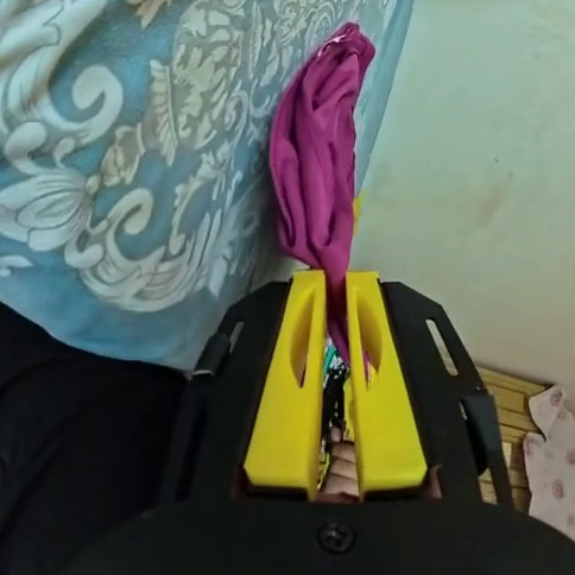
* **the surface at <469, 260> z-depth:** 155.7cm
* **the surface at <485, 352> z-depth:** 214.2cm
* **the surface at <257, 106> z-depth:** 24.3cm
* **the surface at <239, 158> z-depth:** 25.1cm
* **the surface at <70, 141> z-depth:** 9.6cm
